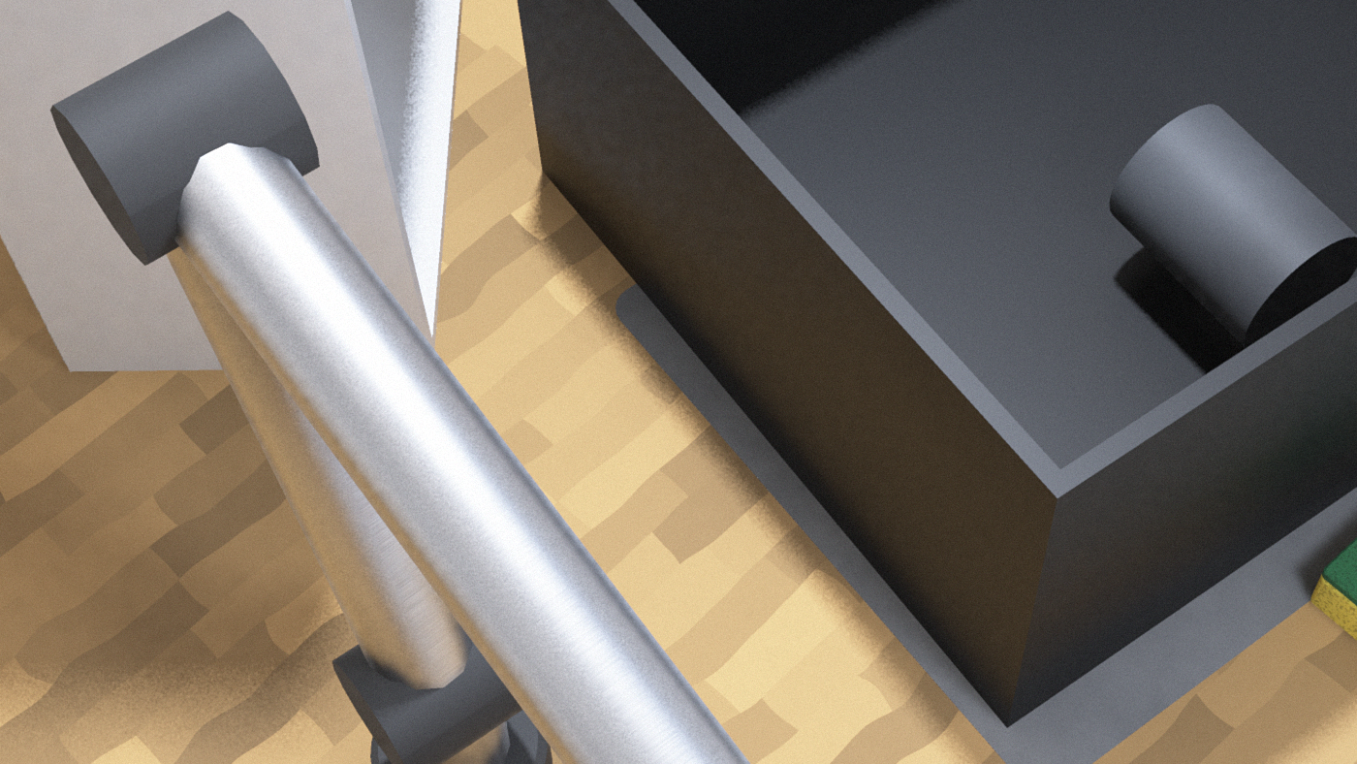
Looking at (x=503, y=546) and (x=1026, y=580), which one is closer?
(x=503, y=546)

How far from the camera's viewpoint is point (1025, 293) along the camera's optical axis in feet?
3.799

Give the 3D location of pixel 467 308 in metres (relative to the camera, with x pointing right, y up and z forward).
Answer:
(-0.110, 0.038, 1.170)

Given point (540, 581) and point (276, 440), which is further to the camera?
point (276, 440)

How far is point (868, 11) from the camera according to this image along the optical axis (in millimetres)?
1263

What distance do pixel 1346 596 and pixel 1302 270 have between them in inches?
6.07

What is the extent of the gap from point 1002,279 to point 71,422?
485 millimetres

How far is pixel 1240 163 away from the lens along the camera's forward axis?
1.078 metres

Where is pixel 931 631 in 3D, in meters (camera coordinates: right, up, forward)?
(0.120, -0.118, 1.055)

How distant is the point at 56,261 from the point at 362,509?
1.022ft

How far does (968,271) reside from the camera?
1.166 m

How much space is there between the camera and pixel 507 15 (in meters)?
1.276

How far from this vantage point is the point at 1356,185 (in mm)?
1186

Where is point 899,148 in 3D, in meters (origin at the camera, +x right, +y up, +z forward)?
(0.120, 0.126, 1.211)

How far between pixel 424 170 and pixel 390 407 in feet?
1.716

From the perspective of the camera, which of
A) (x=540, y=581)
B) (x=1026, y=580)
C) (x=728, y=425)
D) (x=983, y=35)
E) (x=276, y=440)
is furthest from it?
(x=983, y=35)

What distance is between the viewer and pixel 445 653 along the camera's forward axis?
0.906m

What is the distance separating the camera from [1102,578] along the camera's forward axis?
37.59 inches

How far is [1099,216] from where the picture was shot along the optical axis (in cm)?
118.2

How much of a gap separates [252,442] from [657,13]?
0.996 ft

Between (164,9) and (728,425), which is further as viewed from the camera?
(728,425)

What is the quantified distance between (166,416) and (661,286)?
0.262 m

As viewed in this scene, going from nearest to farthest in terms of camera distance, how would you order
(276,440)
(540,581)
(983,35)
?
(540,581), (276,440), (983,35)
